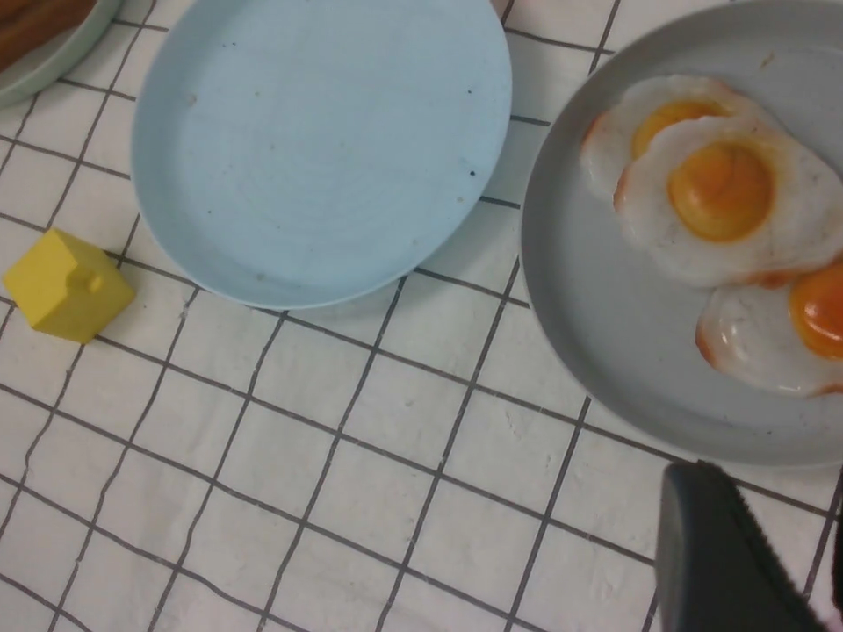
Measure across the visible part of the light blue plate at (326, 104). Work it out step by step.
True size ≈ 18.1 cm
Opposite edges: (133, 154), (498, 154)
Apparent size = 498 − 133 = 365 px
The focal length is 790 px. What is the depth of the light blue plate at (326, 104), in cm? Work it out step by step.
Depth = focal length × true size / apparent size = 790 × 18.1 / 365 = 39.2 cm
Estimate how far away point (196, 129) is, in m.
0.40
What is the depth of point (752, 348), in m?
0.30
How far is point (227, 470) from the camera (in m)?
0.36
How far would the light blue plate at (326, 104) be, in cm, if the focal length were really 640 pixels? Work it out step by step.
Depth = focal length × true size / apparent size = 640 × 18.1 / 365 = 31.7 cm
